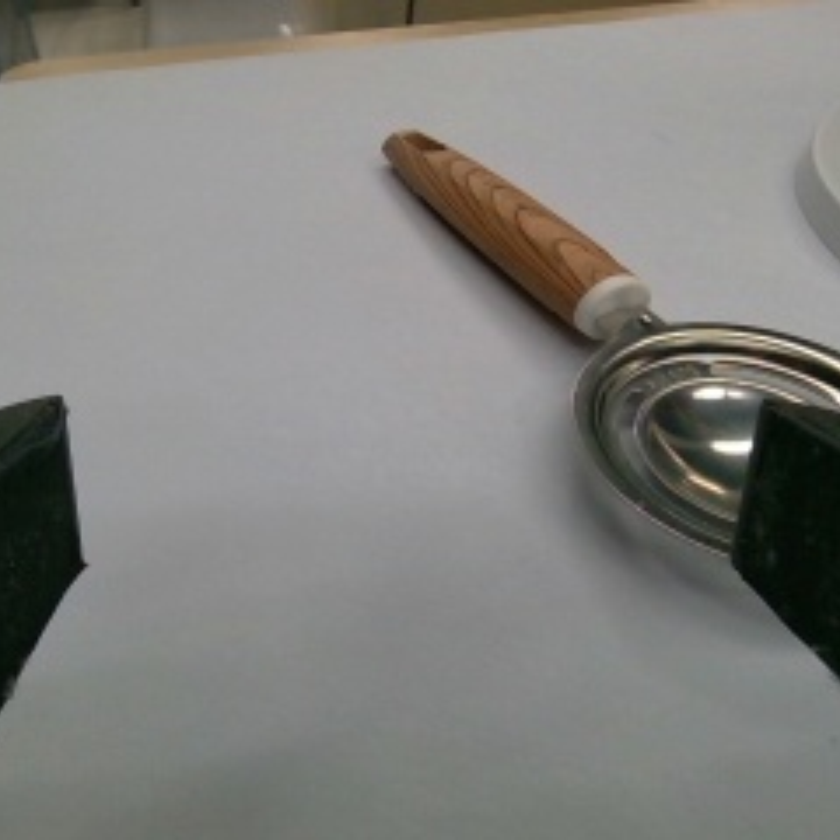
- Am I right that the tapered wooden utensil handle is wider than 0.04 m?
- no
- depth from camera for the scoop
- The depth is 0.165 m.
